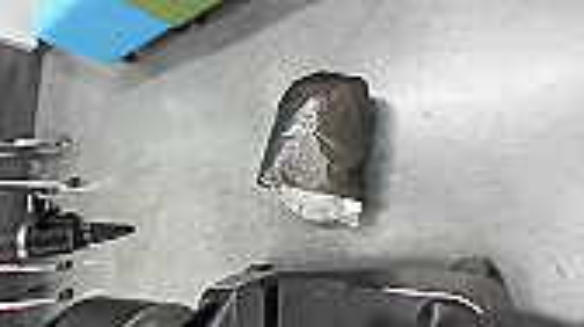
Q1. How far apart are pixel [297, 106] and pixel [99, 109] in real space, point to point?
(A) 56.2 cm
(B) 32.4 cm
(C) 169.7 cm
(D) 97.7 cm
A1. C

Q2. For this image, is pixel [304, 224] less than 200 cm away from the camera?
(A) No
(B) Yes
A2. B

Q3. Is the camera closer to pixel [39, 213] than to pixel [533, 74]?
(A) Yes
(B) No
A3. A

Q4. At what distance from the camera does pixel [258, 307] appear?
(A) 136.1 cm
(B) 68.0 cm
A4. B

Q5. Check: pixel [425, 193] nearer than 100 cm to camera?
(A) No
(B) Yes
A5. B

